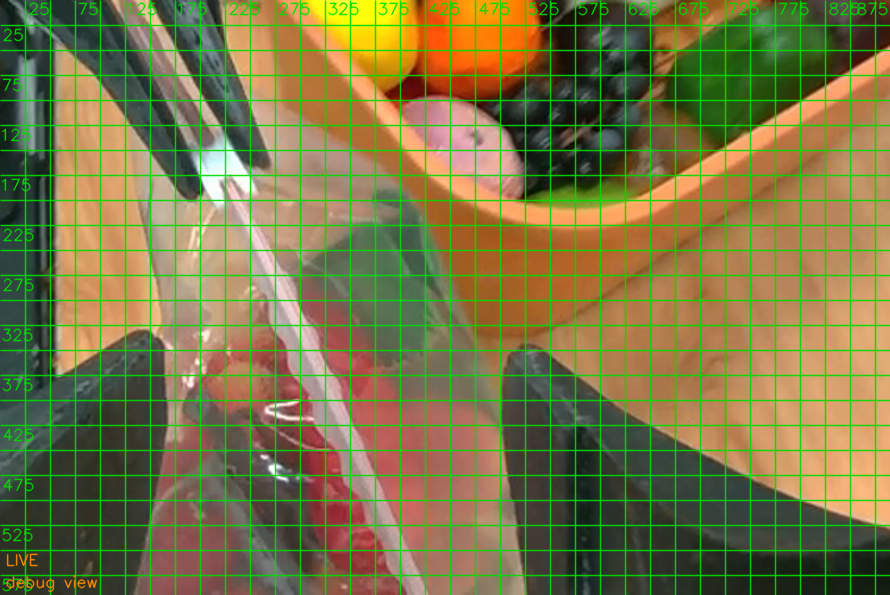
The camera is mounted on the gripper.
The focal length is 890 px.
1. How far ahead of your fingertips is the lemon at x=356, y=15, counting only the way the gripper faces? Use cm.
29.3
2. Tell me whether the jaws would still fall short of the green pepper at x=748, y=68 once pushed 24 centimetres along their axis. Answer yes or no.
yes
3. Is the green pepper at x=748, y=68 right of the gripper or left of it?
right
